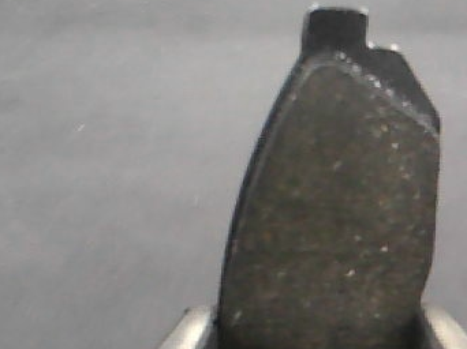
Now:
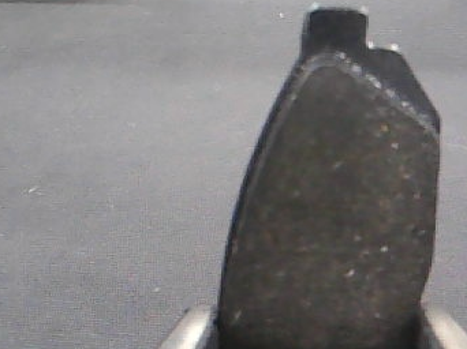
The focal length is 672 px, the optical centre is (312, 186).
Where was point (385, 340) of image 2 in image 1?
moved
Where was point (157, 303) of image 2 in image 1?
[196, 209]
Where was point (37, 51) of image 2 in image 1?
[73, 17]
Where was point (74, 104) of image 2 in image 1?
[111, 60]
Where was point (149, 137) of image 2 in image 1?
[180, 85]
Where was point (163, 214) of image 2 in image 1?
[196, 145]
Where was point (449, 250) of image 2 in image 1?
[442, 169]
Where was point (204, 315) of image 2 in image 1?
on the gripper
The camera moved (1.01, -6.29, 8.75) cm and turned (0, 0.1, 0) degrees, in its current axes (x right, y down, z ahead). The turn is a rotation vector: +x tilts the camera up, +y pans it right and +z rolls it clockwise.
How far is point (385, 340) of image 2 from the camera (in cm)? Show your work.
In image 1: it moved, so can't triangulate
Estimated depth ~ 11.5 cm
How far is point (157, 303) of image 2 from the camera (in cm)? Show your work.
In image 1: (196, 209)
Lens distortion: small
Corrected for the turn = (196, 209) rotated by (0, -0.1, 0) degrees = (195, 209)
Disparity in y = 209 - 303 = -94 px
Pixels from centre = 209 - 186 = 23 px
Depth = (focal length * move down - pixels from centre * move ahead) / disparity = (672 * (-6.29) - 23 * 8.75) / (-94) = (-4226.88 - 201.25) / (-94) = -4428.13 / (-94) = 47.1 cm
